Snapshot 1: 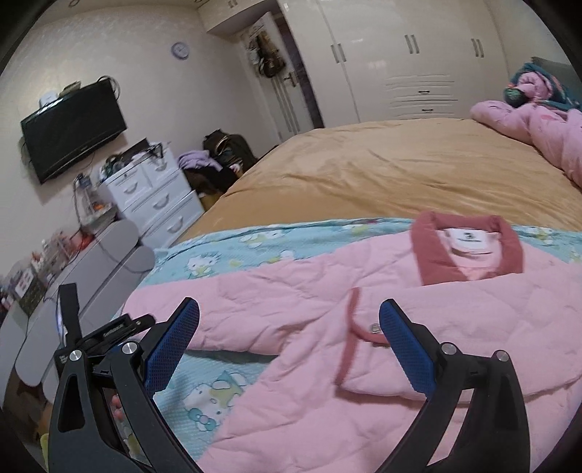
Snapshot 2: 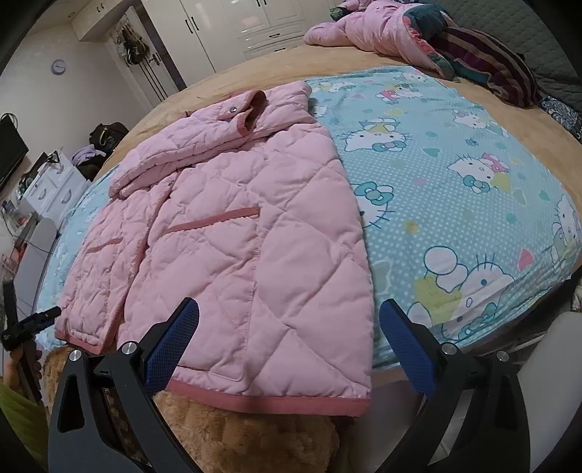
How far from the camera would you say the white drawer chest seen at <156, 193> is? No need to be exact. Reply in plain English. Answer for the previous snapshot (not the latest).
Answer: The distance between the lens and the white drawer chest seen at <156, 193> is 49 inches.
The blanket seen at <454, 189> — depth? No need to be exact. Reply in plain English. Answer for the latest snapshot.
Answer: The depth of the blanket seen at <454, 189> is 8 inches.
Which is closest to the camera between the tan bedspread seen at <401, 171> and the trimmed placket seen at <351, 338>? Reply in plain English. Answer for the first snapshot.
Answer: Checking the tan bedspread seen at <401, 171> against the trimmed placket seen at <351, 338>, the one with less depth is the trimmed placket.
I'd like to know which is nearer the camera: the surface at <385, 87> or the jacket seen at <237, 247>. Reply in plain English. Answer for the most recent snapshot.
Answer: Looking at the surface at <385, 87> and the jacket seen at <237, 247>, what sits nearer the lens is the jacket seen at <237, 247>.
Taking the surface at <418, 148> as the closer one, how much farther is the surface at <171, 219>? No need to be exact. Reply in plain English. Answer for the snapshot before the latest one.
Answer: The front-to-back separation from the surface at <418, 148> back to the surface at <171, 219> is 24 inches.
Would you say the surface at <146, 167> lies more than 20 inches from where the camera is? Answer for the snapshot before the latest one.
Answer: yes
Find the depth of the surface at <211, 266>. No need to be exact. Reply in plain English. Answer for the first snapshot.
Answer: The surface at <211, 266> appears at a camera distance of 21 inches.
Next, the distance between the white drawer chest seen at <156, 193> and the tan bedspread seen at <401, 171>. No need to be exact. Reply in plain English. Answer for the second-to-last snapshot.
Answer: The white drawer chest seen at <156, 193> and the tan bedspread seen at <401, 171> are 54 inches apart.
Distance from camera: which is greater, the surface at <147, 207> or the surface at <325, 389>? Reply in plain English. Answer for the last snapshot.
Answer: Between the surface at <147, 207> and the surface at <325, 389>, the greater distance from the camera belongs to the surface at <147, 207>.
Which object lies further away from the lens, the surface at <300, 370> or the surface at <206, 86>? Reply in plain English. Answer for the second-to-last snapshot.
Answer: Comparing the surface at <206, 86> and the surface at <300, 370>, the more distant object is the surface at <206, 86>.
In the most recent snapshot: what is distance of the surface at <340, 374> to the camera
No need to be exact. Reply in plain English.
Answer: In camera coordinates, the surface at <340, 374> has a depth of 5 inches.
